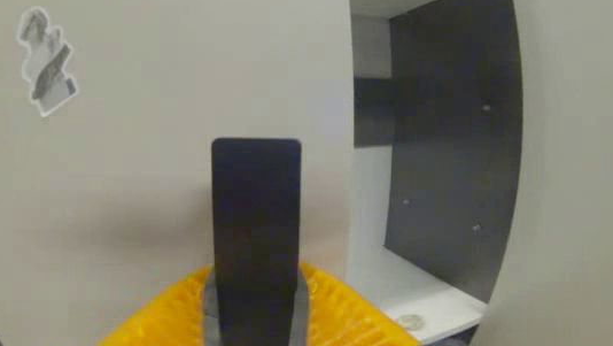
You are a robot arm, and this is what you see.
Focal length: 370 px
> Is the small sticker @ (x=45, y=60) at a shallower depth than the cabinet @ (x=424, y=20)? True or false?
true
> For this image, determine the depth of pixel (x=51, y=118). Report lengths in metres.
0.126 metres
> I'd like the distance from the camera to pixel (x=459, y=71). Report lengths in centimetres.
39.9 centimetres
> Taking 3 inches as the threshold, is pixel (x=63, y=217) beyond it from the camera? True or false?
true
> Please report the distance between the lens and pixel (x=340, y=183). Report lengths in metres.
0.177 metres
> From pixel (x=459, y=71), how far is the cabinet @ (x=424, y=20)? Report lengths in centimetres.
9.8 centimetres
